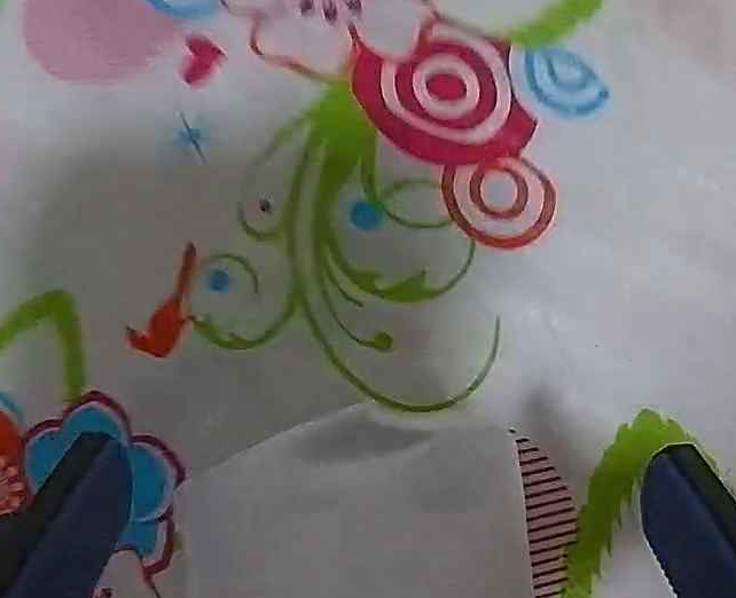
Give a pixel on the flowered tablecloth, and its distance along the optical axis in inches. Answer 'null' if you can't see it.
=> column 663, row 196, 7.5 inches
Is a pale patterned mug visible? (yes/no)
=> No
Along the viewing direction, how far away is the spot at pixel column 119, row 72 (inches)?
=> 7.8
